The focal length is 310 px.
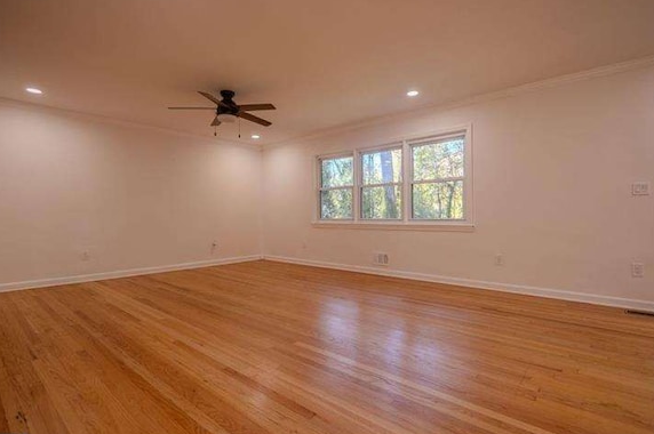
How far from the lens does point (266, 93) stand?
13.1ft

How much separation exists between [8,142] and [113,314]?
3.05 metres

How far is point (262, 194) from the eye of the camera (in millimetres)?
7159

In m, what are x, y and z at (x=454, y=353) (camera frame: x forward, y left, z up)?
(2.28, -0.91, -0.98)

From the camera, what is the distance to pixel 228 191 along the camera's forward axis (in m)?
6.53

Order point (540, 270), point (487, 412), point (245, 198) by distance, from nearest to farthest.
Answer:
point (487, 412), point (540, 270), point (245, 198)

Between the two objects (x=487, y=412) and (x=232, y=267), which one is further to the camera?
(x=232, y=267)

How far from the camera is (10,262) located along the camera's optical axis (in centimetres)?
417

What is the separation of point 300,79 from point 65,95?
3.08m

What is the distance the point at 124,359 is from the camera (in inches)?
87.3

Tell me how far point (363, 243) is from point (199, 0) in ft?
13.4

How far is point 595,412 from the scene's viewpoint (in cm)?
161

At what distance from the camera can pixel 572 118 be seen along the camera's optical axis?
3594 millimetres

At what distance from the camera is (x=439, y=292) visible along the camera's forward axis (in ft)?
13.0

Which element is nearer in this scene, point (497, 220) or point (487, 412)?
point (487, 412)

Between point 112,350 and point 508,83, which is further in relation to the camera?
point 508,83

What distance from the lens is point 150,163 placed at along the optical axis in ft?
17.8

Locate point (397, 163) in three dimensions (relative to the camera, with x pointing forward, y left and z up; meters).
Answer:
(5.15, -1.14, 0.87)

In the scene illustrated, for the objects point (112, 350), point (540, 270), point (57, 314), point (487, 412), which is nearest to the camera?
point (487, 412)

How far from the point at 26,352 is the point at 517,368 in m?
3.47

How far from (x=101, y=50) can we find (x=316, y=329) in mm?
3260

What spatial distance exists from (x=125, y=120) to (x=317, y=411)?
5.42m

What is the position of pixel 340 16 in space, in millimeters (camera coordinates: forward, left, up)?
(2470, -101, 1581)
